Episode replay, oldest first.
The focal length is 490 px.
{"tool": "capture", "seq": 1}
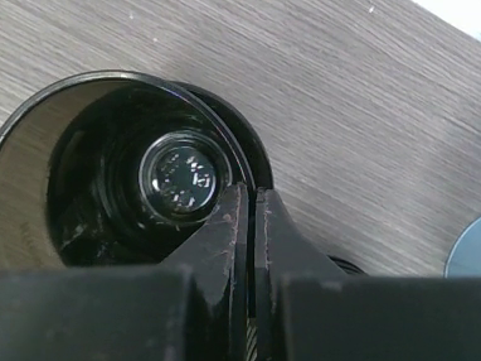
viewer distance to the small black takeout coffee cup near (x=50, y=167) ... 0.172 m
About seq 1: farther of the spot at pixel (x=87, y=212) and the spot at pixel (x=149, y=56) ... the spot at pixel (x=149, y=56)
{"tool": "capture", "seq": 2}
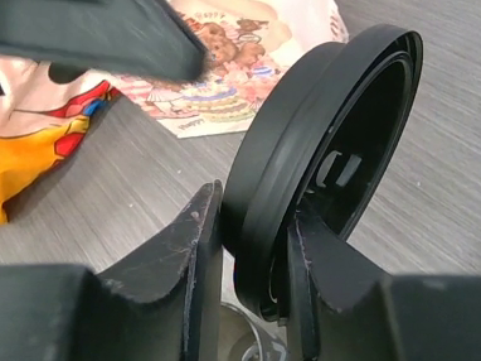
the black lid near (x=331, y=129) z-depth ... 0.109 m
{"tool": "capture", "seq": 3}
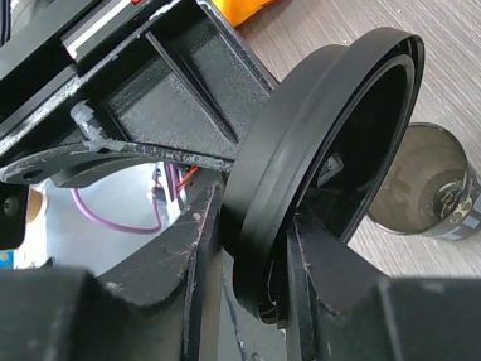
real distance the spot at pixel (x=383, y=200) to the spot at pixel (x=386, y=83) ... 0.279 m
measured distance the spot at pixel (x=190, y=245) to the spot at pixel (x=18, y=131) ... 0.111 m
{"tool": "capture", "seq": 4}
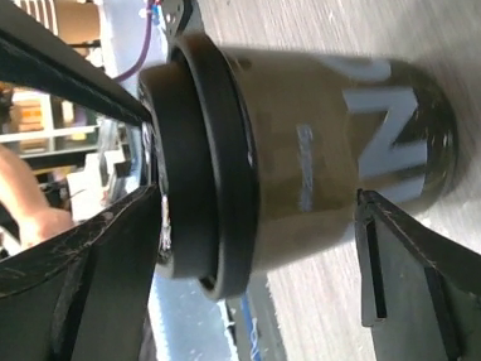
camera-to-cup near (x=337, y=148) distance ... 0.147 m
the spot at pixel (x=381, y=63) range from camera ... 0.174 m
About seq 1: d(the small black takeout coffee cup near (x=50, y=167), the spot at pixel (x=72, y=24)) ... 0.173 m
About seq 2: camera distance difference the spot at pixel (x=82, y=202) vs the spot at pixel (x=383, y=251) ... 0.205 m
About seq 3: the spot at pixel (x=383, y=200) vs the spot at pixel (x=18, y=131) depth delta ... 0.232 m
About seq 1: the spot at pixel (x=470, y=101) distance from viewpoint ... 0.329 m
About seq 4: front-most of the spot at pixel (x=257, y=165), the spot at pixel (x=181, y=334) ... the spot at pixel (x=257, y=165)
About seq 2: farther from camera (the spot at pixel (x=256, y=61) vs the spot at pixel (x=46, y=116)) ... the spot at pixel (x=46, y=116)
